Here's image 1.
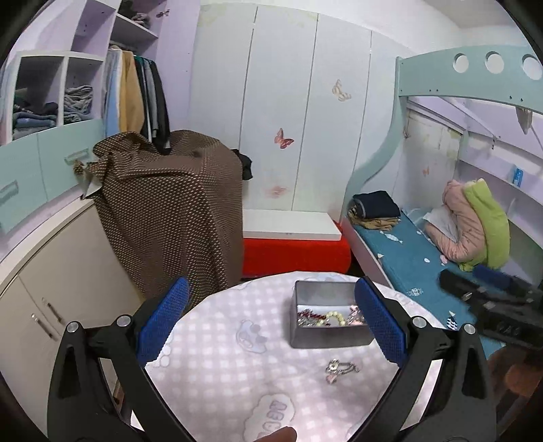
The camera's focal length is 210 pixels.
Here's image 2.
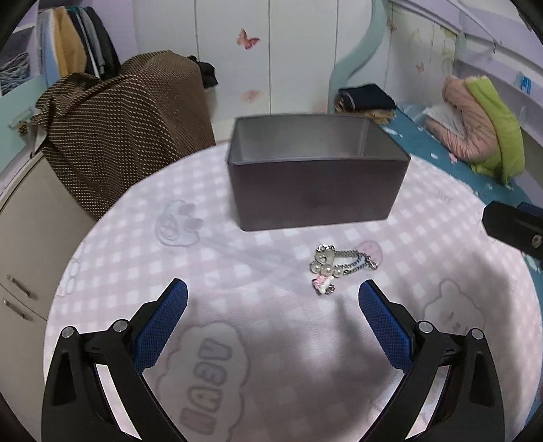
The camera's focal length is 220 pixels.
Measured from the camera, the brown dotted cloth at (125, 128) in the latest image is 42.8 cm away.
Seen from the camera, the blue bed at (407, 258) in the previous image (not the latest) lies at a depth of 96.0 cm.
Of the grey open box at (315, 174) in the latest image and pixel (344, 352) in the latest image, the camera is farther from the grey open box at (315, 174) in the latest image.
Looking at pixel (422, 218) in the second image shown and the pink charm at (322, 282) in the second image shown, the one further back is pixel (422, 218) in the second image shown.
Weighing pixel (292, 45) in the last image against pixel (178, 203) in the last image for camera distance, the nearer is pixel (178, 203) in the last image.
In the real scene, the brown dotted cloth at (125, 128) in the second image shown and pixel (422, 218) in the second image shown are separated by 63.5 cm, point to point.
